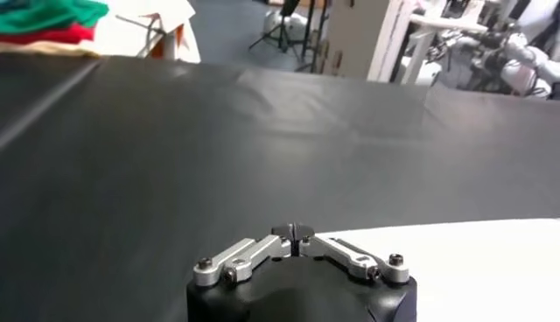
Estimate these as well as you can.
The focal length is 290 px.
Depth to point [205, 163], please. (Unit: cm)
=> Close to 28.4 centimetres.
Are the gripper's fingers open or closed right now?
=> The gripper is closed, with its fingertips touching.
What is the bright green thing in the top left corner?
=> A piece of green cloth
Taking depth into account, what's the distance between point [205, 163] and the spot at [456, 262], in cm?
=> roughly 23.5 centimetres
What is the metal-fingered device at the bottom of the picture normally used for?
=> It is used to grasp and hold objects so a robot can move them.
